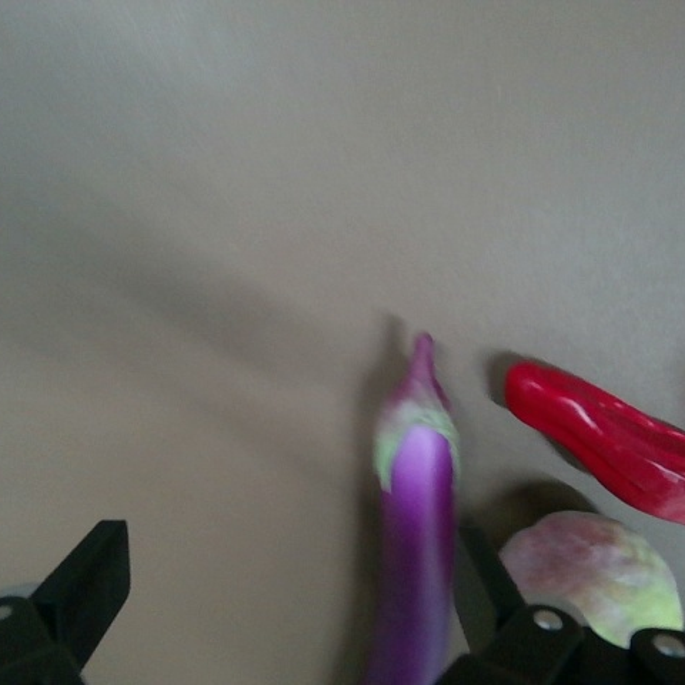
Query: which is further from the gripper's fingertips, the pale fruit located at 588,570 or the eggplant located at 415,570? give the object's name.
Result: the pale fruit
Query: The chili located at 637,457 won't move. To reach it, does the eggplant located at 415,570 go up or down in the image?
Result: up
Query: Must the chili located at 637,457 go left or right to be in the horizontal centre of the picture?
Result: left
